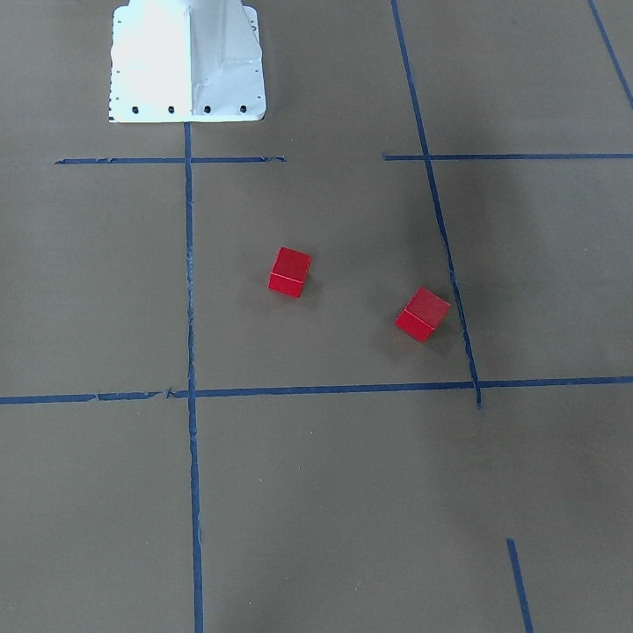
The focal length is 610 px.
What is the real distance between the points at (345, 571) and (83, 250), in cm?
58.1
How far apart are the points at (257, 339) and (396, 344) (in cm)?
20.3
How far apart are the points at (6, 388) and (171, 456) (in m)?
0.24
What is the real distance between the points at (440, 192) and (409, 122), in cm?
14.8
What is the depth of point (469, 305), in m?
0.91
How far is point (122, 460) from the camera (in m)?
0.80
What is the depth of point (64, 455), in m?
0.79
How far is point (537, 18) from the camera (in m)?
1.18
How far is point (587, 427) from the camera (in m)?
0.84
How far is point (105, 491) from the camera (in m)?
0.78
